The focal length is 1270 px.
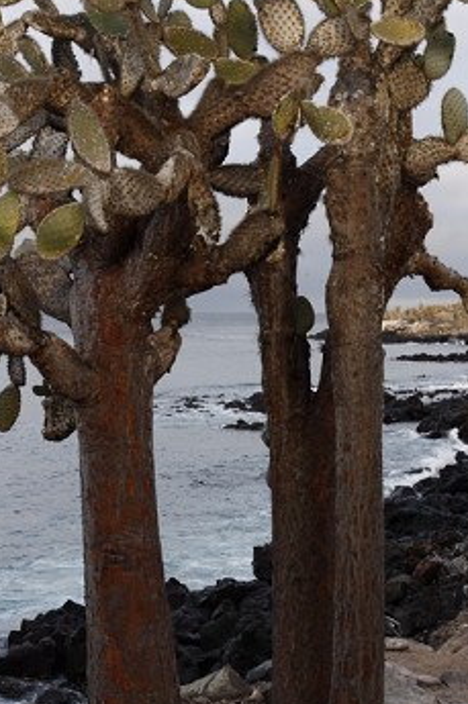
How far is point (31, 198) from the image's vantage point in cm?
672

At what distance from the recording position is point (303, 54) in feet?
20.6

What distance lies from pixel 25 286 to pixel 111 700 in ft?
6.74

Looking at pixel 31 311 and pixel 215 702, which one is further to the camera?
pixel 215 702

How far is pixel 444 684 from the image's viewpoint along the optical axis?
26.1 feet

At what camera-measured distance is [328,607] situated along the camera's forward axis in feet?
23.6

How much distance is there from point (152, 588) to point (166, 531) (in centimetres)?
1583

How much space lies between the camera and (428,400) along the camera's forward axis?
44.5m

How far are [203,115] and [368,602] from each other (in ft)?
8.66

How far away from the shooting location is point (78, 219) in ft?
18.7

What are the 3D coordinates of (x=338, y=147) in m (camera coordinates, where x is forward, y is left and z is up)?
(6.47, -0.54, 1.05)

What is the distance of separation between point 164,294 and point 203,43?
4.40 ft

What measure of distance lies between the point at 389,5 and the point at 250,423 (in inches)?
1355

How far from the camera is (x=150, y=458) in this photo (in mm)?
6324

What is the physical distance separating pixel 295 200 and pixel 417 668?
325 centimetres

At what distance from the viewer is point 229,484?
27.5 m

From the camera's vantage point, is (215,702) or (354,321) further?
(215,702)

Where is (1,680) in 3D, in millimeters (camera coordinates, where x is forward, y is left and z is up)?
(12555, 2285, -3219)

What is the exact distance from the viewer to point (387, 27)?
629 cm

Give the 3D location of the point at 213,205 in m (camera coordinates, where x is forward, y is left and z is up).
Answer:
(6.17, 0.10, 0.72)

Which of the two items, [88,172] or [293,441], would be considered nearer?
[88,172]
